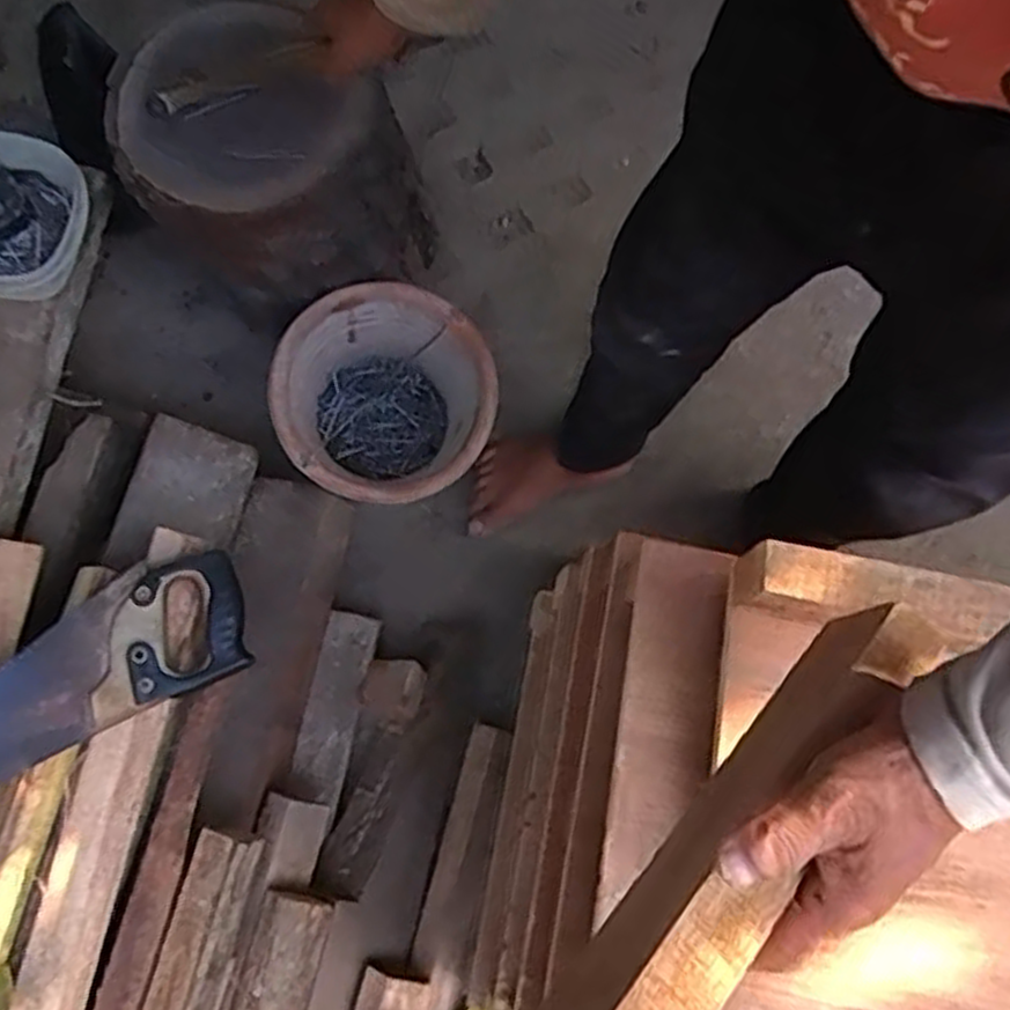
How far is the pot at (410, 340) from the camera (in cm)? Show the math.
Edge pixels: (266, 392), (498, 392)
Physical span ≈ 27.6 cm
Span in the image = 498 − 266 = 232 px
Focal length ≈ 880 px
Depth = focal length × physical span ÷ span in the image = 880 × 27.6 ÷ 232 = 104.7 cm
